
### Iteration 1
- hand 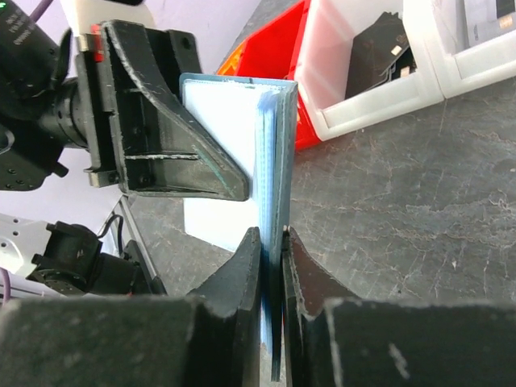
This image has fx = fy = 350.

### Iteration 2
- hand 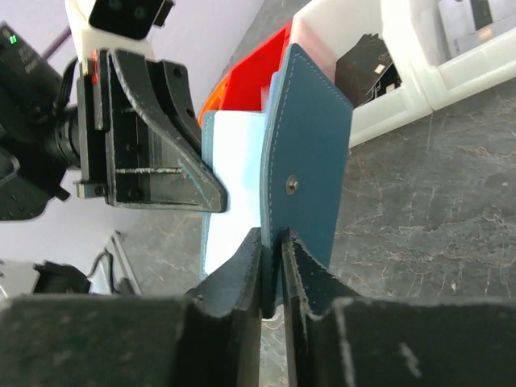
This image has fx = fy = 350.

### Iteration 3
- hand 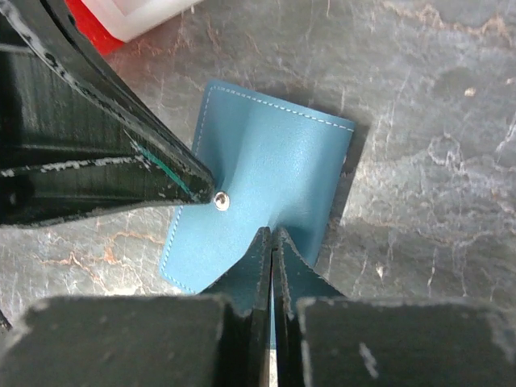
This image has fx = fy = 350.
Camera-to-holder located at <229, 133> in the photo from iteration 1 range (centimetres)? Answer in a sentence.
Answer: The distance from the camera to the holder located at <229, 133> in the photo from iteration 1 is 19.1 centimeters.
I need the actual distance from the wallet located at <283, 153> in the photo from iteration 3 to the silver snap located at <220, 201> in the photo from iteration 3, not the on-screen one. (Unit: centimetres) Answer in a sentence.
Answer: The silver snap located at <220, 201> in the photo from iteration 3 lies at a distance from the wallet located at <283, 153> in the photo from iteration 3 of about 3.8 centimeters.
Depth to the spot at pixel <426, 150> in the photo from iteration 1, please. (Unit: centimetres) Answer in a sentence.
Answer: The spot at pixel <426, 150> in the photo from iteration 1 lies at roughly 28.4 centimeters from the camera.
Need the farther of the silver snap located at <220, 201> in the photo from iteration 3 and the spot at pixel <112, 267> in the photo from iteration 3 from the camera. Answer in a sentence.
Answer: Between the spot at pixel <112, 267> in the photo from iteration 3 and the silver snap located at <220, 201> in the photo from iteration 3, the one that lies farther from the camera is the spot at pixel <112, 267> in the photo from iteration 3.
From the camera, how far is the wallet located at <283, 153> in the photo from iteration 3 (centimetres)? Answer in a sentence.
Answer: The camera is separated from the wallet located at <283, 153> in the photo from iteration 3 by 14.6 centimeters.
